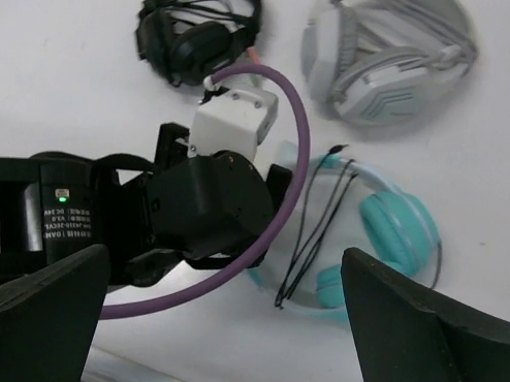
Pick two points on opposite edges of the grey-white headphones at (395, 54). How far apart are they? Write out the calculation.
Real span ≈ 17.8 cm
Edges: (318, 3), (448, 90)
Span in pixels = √((448 - 318)² + (90 - 3)²) = 156 px
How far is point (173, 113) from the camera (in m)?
0.536
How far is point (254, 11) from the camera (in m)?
0.520
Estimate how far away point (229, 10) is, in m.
0.561
